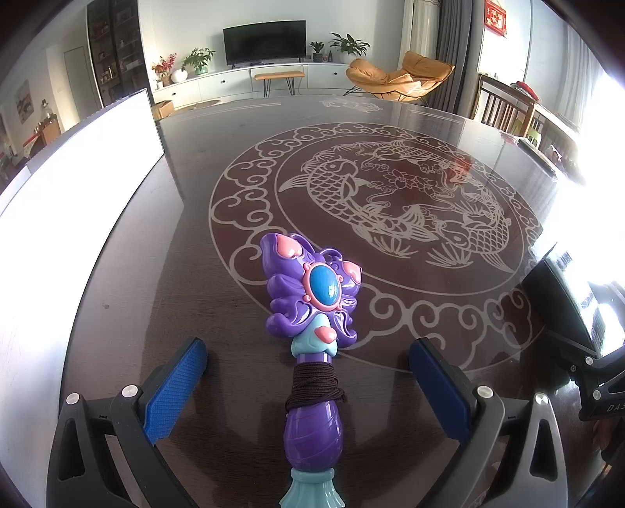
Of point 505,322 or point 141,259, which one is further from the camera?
point 141,259

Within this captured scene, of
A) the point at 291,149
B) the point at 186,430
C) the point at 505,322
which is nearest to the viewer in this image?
the point at 186,430

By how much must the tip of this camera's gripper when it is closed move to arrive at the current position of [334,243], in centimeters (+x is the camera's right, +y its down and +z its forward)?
(1.8, -5.2, 2.6)

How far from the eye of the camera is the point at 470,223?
174 millimetres

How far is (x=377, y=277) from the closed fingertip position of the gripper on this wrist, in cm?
5.3

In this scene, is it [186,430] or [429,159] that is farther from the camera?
[429,159]

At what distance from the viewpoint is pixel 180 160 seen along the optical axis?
241mm

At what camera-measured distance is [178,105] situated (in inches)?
84.15

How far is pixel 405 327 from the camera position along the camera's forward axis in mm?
121

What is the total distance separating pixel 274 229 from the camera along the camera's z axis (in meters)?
0.165

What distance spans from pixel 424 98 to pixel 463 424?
3087 mm

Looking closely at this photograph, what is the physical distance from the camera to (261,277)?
0.141m

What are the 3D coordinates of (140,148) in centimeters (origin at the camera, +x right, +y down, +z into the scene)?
(-19.3, -14.0, 20.3)

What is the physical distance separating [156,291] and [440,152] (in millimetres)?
349

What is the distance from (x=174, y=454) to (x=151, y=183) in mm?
256

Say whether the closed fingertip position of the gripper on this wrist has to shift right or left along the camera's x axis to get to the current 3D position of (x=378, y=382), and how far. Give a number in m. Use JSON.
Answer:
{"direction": "right", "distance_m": 0.035}

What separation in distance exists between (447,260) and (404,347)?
75mm

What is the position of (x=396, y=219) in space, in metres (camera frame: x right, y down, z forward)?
(0.068, -0.038, 0.172)

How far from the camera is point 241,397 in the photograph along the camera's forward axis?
100mm

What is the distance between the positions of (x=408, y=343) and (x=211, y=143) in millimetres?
309

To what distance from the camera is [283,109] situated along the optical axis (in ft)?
1.134

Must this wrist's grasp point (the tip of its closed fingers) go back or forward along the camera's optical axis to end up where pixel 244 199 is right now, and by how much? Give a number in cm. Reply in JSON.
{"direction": "forward", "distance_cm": 5.6}

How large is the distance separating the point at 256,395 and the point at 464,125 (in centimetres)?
60.3

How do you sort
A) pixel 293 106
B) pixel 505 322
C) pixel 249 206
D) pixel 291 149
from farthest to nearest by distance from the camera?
pixel 293 106 → pixel 291 149 → pixel 249 206 → pixel 505 322

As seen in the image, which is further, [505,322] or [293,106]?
[293,106]

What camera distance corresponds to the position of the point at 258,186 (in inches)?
7.72

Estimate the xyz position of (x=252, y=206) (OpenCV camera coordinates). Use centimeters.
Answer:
(-4.3, -4.9, 18.0)
